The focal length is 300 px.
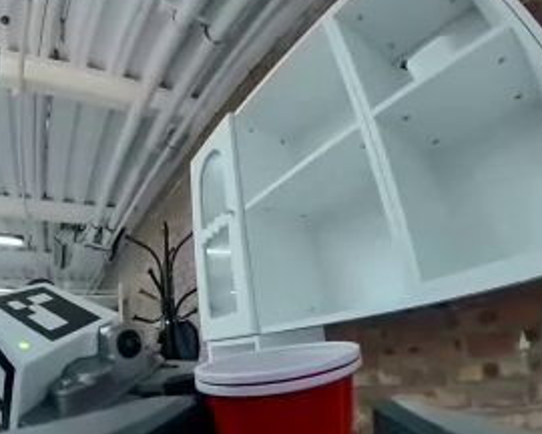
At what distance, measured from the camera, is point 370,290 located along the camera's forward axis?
73.6 cm

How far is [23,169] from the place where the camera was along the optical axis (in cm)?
227.0

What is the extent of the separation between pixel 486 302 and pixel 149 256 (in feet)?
8.41

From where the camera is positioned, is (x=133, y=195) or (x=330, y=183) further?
(x=133, y=195)

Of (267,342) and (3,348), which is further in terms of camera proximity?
(267,342)

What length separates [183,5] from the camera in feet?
3.77

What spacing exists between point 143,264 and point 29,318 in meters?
2.80

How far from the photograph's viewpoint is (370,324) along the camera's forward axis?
0.80 metres

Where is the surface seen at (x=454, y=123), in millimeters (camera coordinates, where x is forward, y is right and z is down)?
(533, 356, -189)

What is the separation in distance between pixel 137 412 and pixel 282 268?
29.05 inches

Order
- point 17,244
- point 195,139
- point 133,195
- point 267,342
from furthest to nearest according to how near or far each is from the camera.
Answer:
point 17,244 > point 133,195 > point 195,139 > point 267,342

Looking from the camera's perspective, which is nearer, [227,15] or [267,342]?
[267,342]

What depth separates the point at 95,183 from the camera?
2992 mm

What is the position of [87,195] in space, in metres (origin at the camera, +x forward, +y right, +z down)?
(3.171, -2.084, -0.274)

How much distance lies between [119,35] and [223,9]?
83.6cm

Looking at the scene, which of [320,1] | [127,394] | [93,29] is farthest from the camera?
[93,29]

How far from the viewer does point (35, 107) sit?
1.90 m

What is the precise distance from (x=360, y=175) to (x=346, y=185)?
5.3 centimetres

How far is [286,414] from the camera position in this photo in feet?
0.28

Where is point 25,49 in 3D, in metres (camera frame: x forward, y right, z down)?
(1.311, -1.336, -0.952)

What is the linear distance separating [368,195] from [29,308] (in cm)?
75.9

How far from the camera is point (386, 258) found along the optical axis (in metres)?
0.71

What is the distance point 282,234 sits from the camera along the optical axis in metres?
0.85
